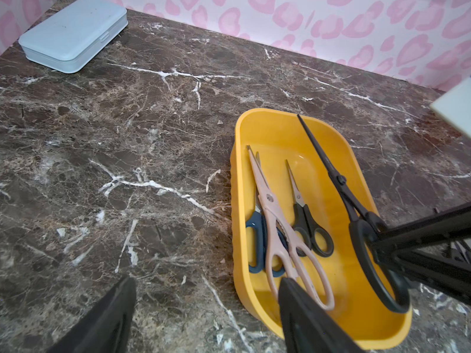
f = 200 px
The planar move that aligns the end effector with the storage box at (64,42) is 22.6 centimeters left and 12.4 centimeters up.
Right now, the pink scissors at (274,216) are 17.4 centimeters from the gripper tips.
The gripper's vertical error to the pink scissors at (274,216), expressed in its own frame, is 6.6 centimeters down.
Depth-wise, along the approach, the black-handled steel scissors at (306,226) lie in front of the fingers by 14.2 centimeters.
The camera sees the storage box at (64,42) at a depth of 31.4 centimeters.
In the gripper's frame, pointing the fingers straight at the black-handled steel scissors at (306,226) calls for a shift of 13.1 centimeters right and 8.6 centimeters down.
